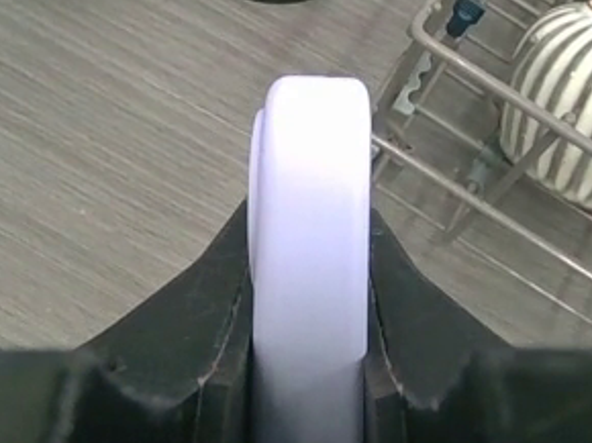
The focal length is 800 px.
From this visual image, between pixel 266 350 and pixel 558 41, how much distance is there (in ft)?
0.918

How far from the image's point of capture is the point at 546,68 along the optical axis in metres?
0.331

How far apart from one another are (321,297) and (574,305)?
1.185 feet

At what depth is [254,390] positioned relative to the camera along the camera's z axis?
9.2 centimetres

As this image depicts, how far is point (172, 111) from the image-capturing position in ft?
1.369

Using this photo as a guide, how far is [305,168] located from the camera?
96mm

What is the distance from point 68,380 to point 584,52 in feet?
1.044

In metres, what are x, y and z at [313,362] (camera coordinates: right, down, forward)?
(0.002, 0.016, 0.092)

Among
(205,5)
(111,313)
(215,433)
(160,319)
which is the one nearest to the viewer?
(215,433)

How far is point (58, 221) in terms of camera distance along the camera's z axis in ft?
1.263

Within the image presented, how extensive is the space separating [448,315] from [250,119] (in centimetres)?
34.2

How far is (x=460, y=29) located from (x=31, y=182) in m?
0.214

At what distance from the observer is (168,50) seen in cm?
43.0

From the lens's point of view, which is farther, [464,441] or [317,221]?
[317,221]

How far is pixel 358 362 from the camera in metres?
0.088

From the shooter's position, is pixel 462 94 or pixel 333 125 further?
pixel 462 94

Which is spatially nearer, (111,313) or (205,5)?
(111,313)

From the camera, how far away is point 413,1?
1.563ft

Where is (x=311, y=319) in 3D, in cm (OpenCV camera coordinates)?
(0.2, 1.1, 9.3)

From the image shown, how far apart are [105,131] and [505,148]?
0.649ft

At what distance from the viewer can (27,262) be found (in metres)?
0.375

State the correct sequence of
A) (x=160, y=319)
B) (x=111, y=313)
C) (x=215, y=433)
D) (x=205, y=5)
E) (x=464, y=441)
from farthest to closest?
1. (x=205, y=5)
2. (x=111, y=313)
3. (x=160, y=319)
4. (x=215, y=433)
5. (x=464, y=441)

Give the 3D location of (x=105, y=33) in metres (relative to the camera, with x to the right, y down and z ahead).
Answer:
(-0.103, -0.101, 0.426)
